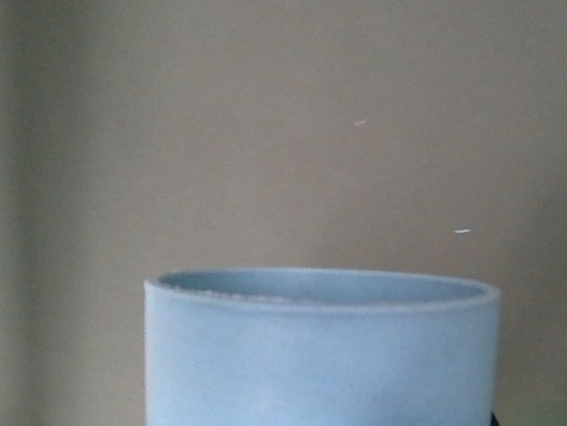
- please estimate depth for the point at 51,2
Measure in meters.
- ~0.621 meters
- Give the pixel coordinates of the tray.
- No tray in view, so I can't say.
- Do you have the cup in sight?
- Yes
